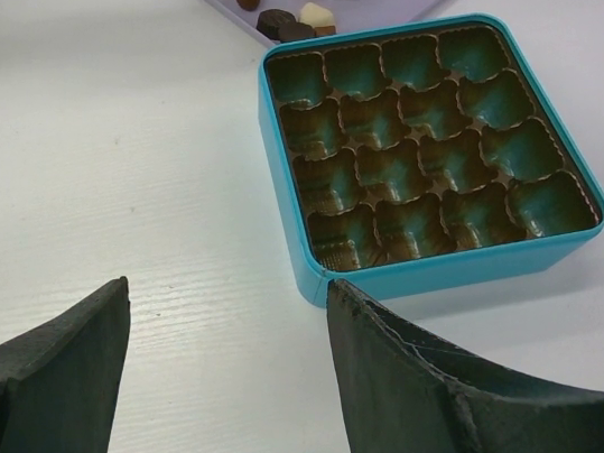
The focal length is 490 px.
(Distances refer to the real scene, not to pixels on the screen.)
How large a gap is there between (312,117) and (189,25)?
173mm

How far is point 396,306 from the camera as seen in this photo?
334mm

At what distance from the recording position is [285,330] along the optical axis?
32.1cm

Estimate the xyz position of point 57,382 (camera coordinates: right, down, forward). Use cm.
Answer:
(-4.4, 2.8, 8.2)

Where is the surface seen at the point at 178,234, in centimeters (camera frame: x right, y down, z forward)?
(-9.0, 0.6, 34.5)

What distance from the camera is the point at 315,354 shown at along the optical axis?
1.037ft

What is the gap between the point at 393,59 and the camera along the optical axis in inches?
14.77

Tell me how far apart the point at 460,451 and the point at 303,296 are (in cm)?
26.8

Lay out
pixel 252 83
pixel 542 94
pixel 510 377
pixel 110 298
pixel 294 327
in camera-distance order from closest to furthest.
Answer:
pixel 510 377, pixel 110 298, pixel 294 327, pixel 542 94, pixel 252 83

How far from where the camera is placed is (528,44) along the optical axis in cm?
45.1

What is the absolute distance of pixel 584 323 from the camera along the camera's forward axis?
1.122ft

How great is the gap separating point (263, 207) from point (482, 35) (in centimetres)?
20.5

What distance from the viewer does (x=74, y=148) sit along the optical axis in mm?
370

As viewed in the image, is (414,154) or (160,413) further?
(414,154)

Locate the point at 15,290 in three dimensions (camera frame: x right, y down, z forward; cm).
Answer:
(-20.2, 4.5, 31.5)

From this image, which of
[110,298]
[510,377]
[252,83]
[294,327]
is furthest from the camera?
[252,83]

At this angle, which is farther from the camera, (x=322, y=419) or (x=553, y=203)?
(x=553, y=203)

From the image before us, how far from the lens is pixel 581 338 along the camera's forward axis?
33.7 cm

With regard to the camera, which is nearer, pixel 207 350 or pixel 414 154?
pixel 207 350

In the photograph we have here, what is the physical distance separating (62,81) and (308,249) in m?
0.279

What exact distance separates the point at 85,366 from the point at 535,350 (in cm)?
30.7

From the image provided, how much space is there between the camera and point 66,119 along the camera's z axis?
38.1 centimetres

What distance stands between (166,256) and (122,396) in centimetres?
9.9
